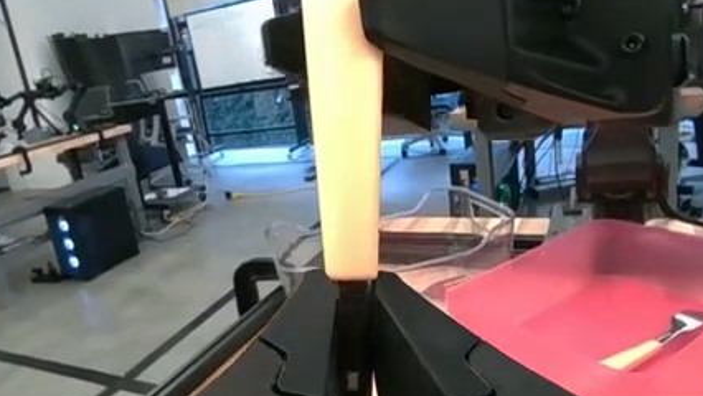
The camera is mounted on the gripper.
Would you say point column 238, row 172 sits under 3.7 m away from the camera? Yes or no? no
Find the depth of point column 702, row 355. I need it in metres. Round it. Tell me briefly. 0.4 m.
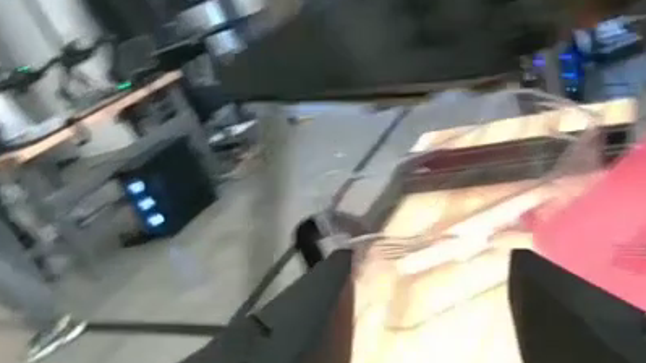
Would you say point column 374, row 243 sits under 1 m away from the camera? Yes or no? yes
Find the depth of point column 282, row 192. I need it in metres. Round it. Tell me briefly. 3.2 m.
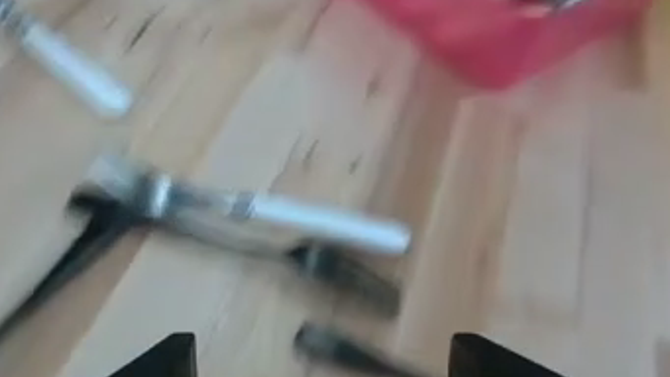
Would you say point column 264, row 161 sits under 0.7 m away from the camera? Yes or no? yes
Find the depth of point column 366, row 277. I need it in metres. Round it. Tell me briefly. 0.3 m.
